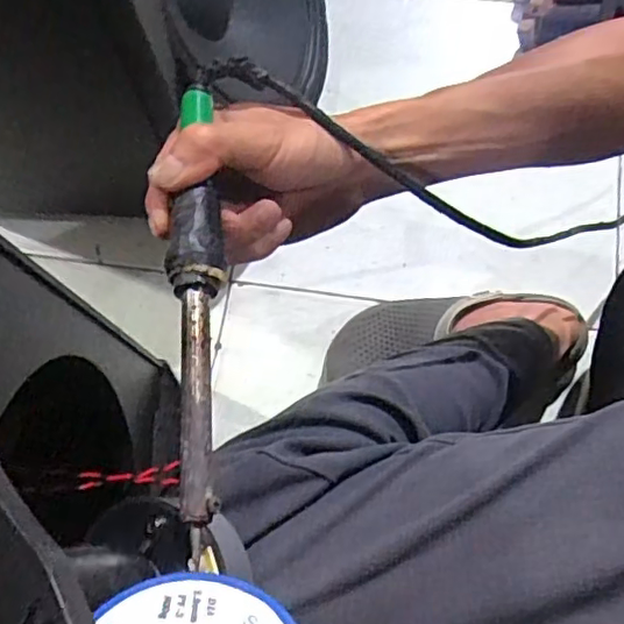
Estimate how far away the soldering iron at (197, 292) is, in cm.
27.8
